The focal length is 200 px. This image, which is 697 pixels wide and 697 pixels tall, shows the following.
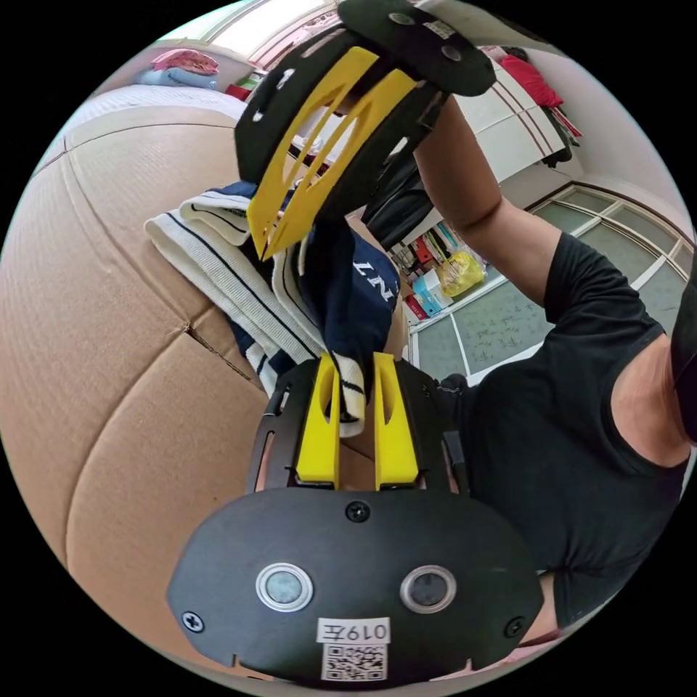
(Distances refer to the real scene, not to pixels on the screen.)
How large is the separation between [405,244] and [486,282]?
1.040m

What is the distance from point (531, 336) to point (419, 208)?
1.583 m

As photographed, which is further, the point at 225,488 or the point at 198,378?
the point at 198,378

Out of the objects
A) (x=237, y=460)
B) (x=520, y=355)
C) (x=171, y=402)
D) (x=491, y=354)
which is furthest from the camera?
(x=491, y=354)

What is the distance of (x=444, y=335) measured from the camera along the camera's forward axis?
2.108 m

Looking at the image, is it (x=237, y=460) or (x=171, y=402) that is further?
(x=237, y=460)

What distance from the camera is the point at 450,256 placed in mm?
2080

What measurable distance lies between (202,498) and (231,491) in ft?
0.083

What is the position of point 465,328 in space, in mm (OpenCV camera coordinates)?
(1161, -250, 1919)

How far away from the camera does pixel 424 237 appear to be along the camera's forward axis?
214.7cm

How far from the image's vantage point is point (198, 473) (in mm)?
114

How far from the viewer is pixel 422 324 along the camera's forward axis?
2.447 m

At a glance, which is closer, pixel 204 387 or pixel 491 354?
pixel 204 387

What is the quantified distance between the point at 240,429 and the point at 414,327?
2.501m

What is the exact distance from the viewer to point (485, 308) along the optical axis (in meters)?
1.843

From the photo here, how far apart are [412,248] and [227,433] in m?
2.721

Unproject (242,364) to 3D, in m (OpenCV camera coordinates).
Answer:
(-0.109, 0.012, 0.185)

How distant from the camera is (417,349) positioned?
232.4cm

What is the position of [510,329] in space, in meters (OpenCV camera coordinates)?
(1.375, -0.204, 1.458)

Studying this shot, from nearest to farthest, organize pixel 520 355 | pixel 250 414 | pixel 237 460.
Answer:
1. pixel 237 460
2. pixel 250 414
3. pixel 520 355

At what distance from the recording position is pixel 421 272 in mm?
2537

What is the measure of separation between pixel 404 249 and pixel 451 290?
32.00 inches

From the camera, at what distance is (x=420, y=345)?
2346 mm
